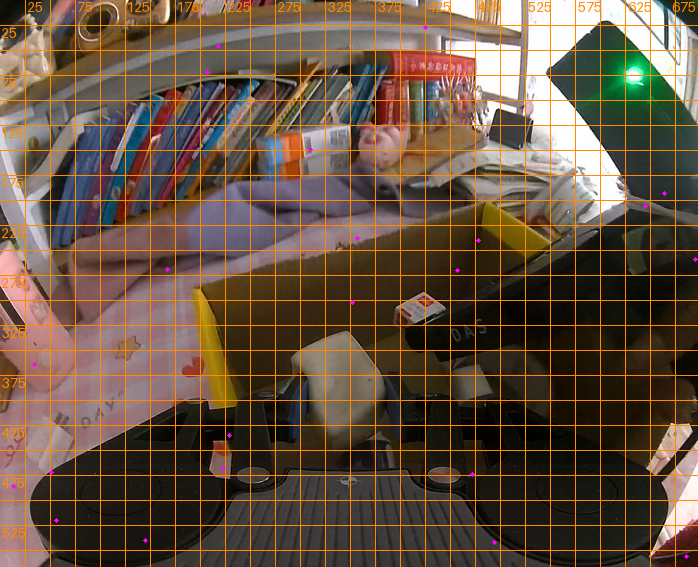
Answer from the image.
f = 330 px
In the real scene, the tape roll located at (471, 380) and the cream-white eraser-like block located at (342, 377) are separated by 12.8 centimeters, point to point.
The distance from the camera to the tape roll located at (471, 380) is 22.8 centimeters.
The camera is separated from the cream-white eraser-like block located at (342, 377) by 14.5 centimeters.
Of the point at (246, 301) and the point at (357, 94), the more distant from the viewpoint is the point at (357, 94).
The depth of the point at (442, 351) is 13.1 centimeters.
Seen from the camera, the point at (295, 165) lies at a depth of 46.7 centimeters.
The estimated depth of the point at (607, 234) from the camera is 7.4 centimeters.
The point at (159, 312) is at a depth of 33.6 centimeters.
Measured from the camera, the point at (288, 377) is 26.6 centimeters away.
